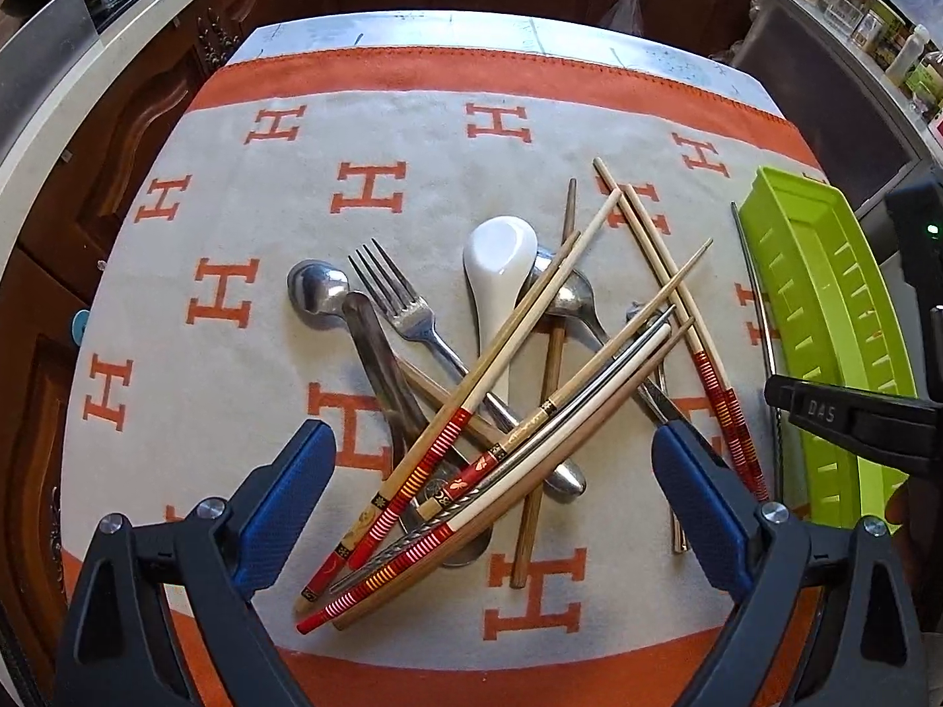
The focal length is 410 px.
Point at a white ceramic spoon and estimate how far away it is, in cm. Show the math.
Position in the image: (500, 249)
Edge pixels: (464, 270), (518, 293)
Size in the image = √((518 - 464)² + (293 - 270)²) = 59 px
True size ≈ 3.1 cm
Distance = focal length · true size / size in the image = 410 · 3.1 / 59 = 21.5 cm
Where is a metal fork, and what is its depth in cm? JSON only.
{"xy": [401, 305], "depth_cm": 21.0}
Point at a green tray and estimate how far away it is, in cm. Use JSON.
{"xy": [834, 314], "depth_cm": 24.1}
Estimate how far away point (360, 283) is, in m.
0.21
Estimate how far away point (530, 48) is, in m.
0.34
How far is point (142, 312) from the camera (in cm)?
19.1
